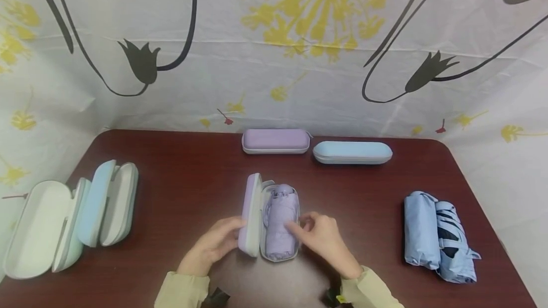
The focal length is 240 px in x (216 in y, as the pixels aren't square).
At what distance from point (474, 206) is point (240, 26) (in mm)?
688

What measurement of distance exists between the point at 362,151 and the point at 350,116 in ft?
0.355

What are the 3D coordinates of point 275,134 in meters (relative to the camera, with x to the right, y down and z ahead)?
(0.004, -0.054, 0.607)

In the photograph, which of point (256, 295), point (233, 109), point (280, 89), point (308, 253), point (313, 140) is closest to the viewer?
point (256, 295)

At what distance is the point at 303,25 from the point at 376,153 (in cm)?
37.0

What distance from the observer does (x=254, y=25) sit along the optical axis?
429 millimetres

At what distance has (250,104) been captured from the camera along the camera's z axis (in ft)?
1.938

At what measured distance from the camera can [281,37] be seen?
447 millimetres

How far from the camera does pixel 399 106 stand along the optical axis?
59.3 cm

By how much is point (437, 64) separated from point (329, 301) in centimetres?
55.4

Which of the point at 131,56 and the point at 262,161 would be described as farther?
the point at 262,161

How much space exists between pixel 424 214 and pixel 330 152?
25.2cm

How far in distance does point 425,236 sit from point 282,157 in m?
0.374

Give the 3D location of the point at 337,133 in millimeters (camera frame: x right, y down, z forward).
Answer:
(186, -68, 690)

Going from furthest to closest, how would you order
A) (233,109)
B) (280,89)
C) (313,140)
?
(313,140) → (233,109) → (280,89)

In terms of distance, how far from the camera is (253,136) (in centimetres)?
60.5

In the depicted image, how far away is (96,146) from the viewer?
640mm

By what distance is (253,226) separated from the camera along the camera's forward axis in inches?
19.33

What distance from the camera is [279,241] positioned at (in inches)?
17.83

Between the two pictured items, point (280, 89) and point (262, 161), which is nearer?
point (280, 89)

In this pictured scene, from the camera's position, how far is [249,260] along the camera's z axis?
18.62 inches

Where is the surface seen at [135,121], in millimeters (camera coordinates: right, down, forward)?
(-374, -97, 653)

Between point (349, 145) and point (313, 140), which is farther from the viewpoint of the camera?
point (313, 140)
